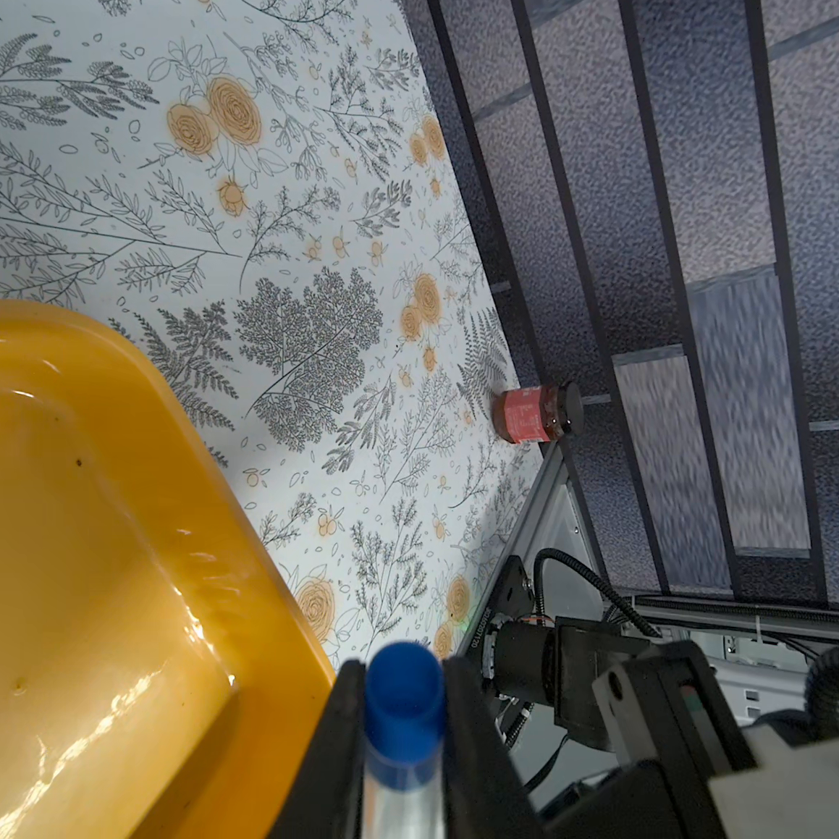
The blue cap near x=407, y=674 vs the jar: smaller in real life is the blue cap.
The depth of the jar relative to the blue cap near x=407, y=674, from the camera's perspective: farther.
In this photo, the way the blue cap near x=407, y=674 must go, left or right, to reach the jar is right.
